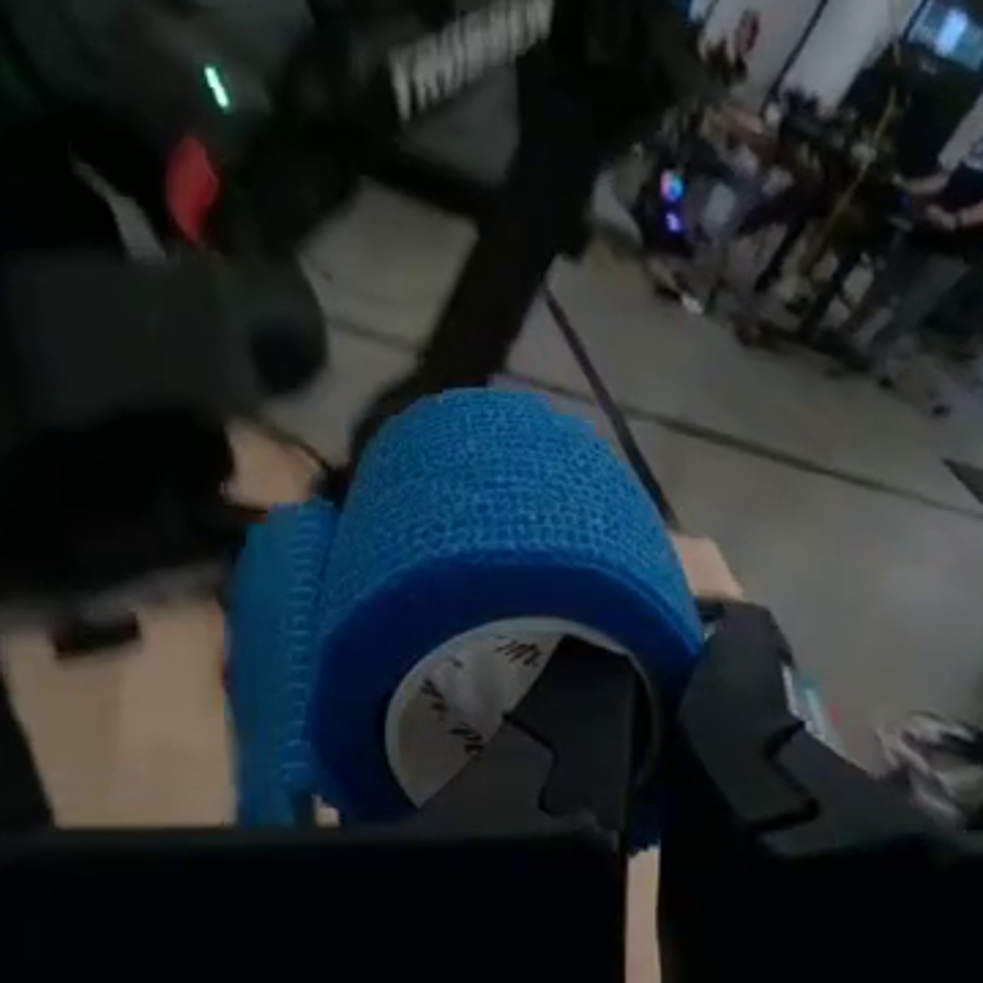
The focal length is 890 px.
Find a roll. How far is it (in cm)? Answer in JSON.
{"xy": [503, 550], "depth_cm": 9.5}
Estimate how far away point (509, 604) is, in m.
0.096
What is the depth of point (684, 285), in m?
4.711
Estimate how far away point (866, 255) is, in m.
4.629
